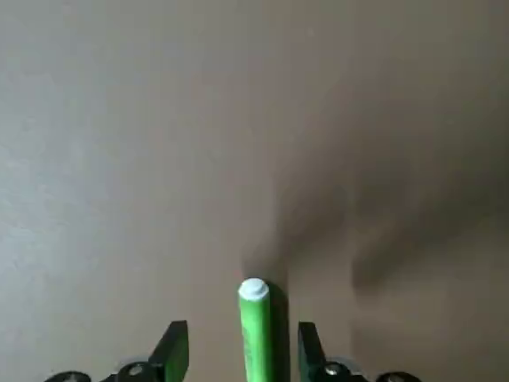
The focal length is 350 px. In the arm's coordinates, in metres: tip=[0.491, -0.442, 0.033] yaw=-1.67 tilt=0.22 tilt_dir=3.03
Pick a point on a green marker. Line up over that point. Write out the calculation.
Green marker: pixel (253, 292)
Going straight down, the gripper lands at: (246, 314)
Offset right in the picture ≈ 0.004 m
Offset up in the picture ≈ 0.011 m
Picture right, in the arm's axes = (cos(yaw), sin(yaw)) = (cos(-1.67), sin(-1.67)) = (-0.099, -0.995)
Picture up, in the arm's axes = (-sin(yaw), cos(yaw)) = (0.995, -0.099)
Move = offset right × picture right + offset up × picture up = 0.004 × (-0.099, -0.995) + 0.011 × (0.995, -0.099) = (0.011, -0.005) m
Target = tip + move = (0.491, -0.442) + (0.011, -0.005) = (0.502, -0.447) m
Distance to move = √(0.011² + (-0.005)²) = 0.012 m
Lined up before the move (within 0.02 m)? 0.012 < 0.02, so yes
